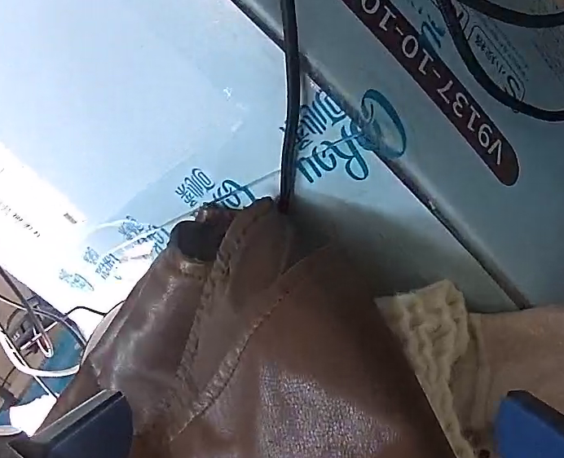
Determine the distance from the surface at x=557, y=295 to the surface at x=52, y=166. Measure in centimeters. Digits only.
23.5

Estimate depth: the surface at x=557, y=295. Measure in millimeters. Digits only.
187

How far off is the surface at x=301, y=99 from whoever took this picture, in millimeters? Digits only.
166

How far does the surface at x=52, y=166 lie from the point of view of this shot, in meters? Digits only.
0.287

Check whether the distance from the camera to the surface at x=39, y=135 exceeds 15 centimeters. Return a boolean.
True

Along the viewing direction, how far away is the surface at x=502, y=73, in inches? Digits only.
7.3

